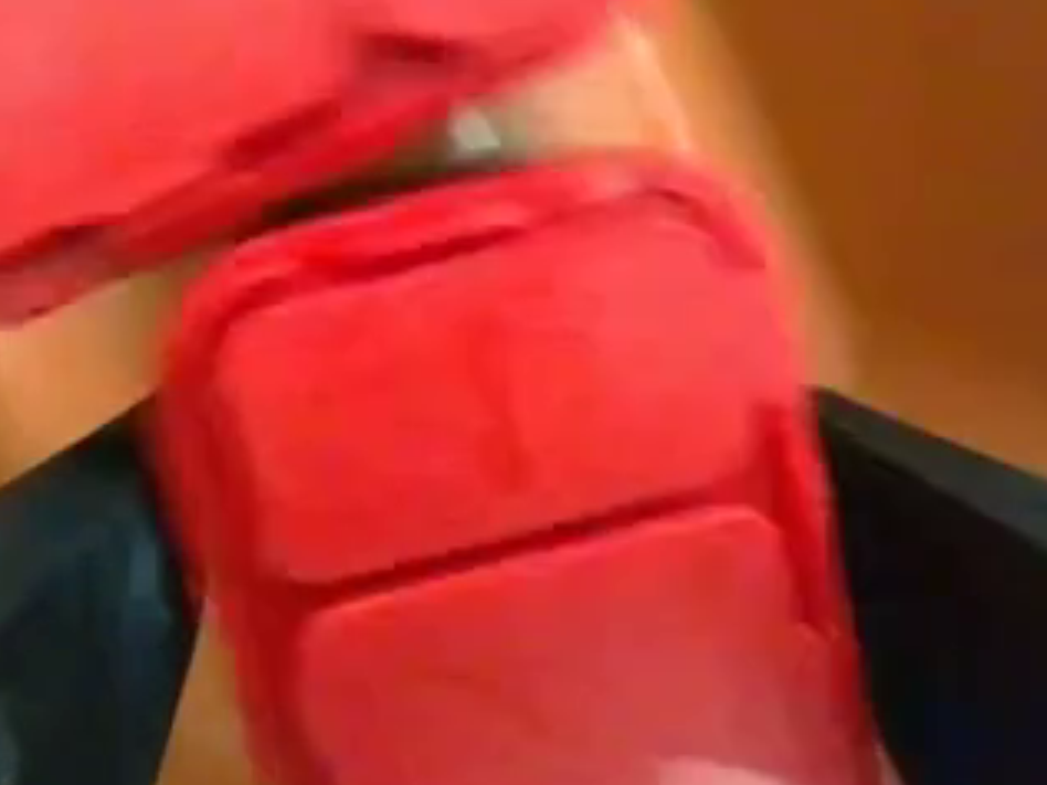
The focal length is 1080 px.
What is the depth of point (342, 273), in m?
0.073
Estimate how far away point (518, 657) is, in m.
0.074
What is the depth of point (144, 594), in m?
0.081
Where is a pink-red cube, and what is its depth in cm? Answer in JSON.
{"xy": [495, 521], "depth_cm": 7.4}
